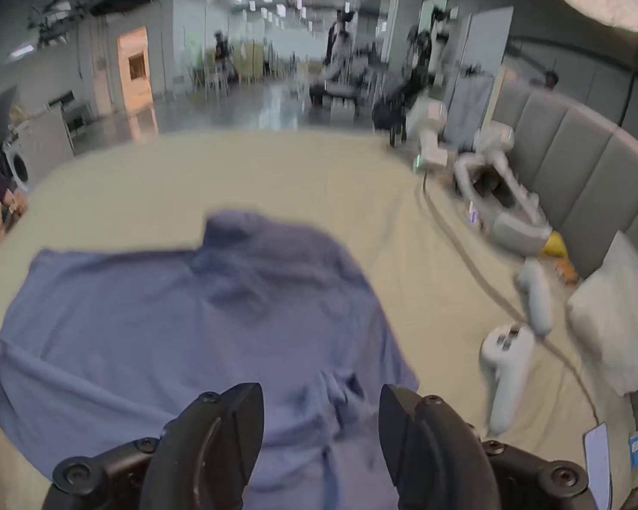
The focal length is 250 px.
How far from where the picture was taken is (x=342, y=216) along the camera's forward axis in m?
0.401

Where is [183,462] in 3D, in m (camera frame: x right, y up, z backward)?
(-0.038, -0.056, -0.044)

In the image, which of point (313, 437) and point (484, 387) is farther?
point (484, 387)

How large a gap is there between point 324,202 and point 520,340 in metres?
0.367

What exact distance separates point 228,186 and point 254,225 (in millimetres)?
220

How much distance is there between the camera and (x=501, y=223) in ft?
1.208

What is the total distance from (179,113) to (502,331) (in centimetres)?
471.3

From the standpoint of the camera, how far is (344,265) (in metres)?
0.316

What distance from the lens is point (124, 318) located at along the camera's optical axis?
23.3cm

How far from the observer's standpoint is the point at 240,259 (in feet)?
0.893

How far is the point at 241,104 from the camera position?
343.3 cm

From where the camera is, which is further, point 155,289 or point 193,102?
point 193,102

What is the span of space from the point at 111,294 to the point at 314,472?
326mm

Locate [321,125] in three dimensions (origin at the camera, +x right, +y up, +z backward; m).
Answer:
(0.026, 1.490, -2.593)

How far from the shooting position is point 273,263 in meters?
0.280

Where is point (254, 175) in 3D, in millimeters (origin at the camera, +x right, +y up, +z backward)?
(-134, 168, -488)

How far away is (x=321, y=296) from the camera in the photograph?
28.3 cm

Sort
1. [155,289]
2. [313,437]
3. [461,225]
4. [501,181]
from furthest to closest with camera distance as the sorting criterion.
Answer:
[501,181] → [461,225] → [155,289] → [313,437]

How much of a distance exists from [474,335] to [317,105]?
383.3 cm

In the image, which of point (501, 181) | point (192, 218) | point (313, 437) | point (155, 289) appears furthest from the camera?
point (501, 181)

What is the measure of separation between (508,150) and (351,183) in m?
0.536

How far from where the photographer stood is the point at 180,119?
2.976 meters

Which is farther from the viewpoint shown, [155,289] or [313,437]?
[155,289]
